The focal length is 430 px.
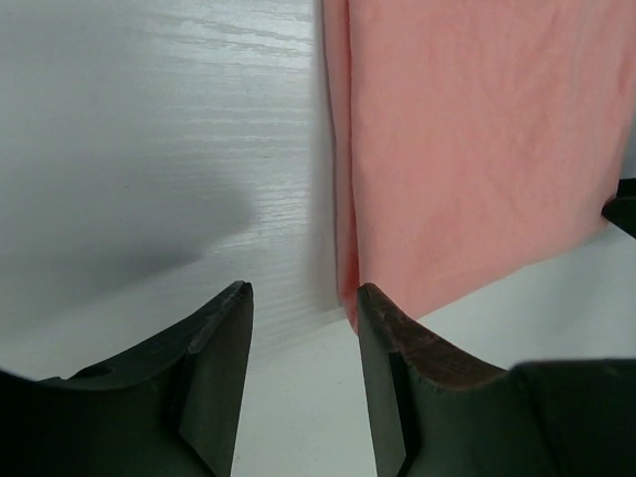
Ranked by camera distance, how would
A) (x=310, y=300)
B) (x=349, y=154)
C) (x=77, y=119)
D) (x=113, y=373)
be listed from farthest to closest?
(x=310, y=300), (x=349, y=154), (x=77, y=119), (x=113, y=373)

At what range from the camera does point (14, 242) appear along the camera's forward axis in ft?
0.42

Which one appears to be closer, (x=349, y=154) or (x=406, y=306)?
(x=349, y=154)

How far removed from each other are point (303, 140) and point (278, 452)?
0.523 ft

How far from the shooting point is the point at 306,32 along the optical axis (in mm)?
153

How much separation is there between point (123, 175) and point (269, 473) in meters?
0.17

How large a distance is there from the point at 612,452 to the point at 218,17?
0.15 m

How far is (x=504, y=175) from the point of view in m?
0.21

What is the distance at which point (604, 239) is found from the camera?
13.44 inches

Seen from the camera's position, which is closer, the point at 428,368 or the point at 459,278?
the point at 428,368

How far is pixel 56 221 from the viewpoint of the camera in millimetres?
132

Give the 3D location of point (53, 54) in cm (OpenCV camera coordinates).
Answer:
(-7.2, -5.0, 11.8)

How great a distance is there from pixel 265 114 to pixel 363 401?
17.1 centimetres

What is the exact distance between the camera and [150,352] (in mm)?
86

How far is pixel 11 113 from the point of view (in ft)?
0.38

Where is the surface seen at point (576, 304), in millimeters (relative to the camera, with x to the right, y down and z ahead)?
(217, 55, 356)

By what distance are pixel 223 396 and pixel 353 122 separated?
106 mm

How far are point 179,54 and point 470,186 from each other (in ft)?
0.45

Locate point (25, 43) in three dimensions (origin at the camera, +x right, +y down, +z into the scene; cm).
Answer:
(-7.7, -5.1, 11.4)

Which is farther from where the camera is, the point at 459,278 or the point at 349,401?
the point at 349,401

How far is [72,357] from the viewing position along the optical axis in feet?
0.49

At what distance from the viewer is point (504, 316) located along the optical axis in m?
0.30

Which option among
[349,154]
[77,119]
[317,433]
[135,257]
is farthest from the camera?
[317,433]
